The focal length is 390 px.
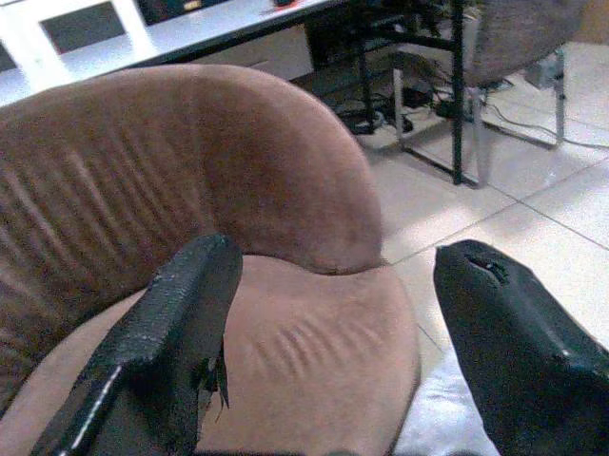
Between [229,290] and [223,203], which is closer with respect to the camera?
[229,290]

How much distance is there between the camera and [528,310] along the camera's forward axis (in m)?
0.068

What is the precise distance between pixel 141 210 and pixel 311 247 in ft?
1.047

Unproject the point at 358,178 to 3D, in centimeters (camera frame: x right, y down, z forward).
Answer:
(7.3, -7.4, 58.4)

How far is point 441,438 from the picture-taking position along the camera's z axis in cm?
44.5

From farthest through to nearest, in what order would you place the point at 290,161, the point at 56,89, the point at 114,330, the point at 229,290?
1. the point at 56,89
2. the point at 290,161
3. the point at 229,290
4. the point at 114,330

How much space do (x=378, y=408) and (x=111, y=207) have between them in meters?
0.551

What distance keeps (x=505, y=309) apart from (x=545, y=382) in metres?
0.013

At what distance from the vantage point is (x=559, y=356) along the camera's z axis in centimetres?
6.0

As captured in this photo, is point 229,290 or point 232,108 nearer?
point 229,290

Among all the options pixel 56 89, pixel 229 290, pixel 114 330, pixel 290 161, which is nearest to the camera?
pixel 114 330

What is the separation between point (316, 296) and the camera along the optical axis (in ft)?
2.050

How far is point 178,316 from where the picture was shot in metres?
0.065

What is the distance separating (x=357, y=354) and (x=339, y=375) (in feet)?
0.131

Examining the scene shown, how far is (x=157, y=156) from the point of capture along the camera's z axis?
0.694m

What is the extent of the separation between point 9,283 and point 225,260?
0.735 meters

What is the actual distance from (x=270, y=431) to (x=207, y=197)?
1.373ft

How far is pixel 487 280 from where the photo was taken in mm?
77

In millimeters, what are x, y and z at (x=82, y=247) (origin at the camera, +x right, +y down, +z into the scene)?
(-401, 35, 687)

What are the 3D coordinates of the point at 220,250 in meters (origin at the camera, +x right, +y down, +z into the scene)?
(-0.020, 0.005, 0.087)

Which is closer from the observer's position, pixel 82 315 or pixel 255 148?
pixel 255 148

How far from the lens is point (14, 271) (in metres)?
0.647

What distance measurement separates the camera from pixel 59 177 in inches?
26.20
